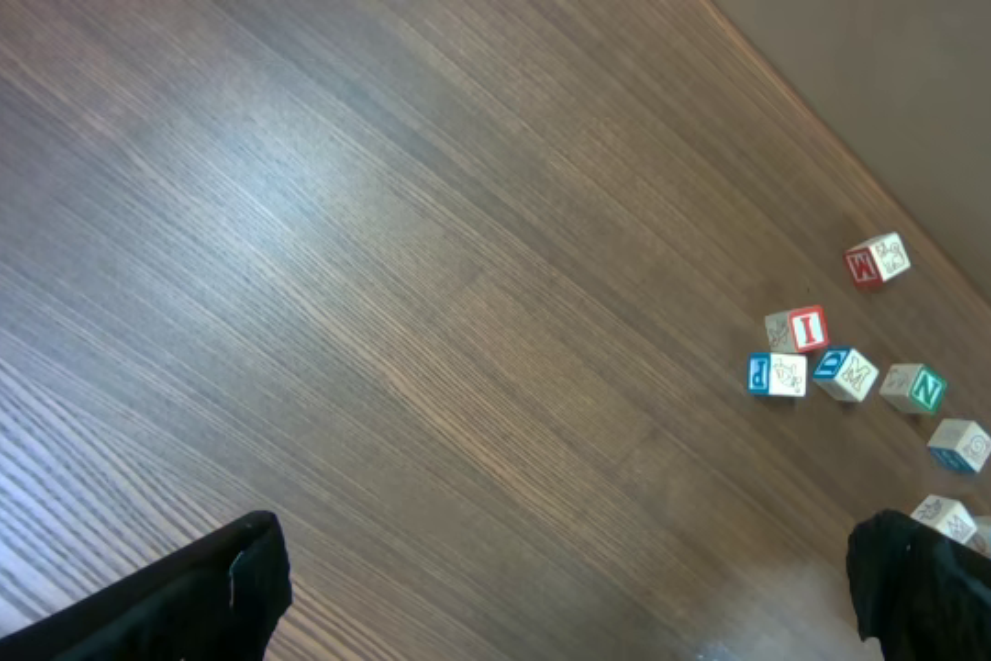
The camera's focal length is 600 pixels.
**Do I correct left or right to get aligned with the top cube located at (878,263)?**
right

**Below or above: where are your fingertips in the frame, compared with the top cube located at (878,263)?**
below

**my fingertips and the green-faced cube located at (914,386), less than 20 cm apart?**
no

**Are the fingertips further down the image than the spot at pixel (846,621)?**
no

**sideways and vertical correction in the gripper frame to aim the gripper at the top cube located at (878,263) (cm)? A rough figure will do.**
right 23 cm / down 8 cm

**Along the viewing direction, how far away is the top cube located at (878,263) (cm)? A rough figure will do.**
roughly 46 cm

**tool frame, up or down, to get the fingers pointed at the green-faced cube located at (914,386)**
down

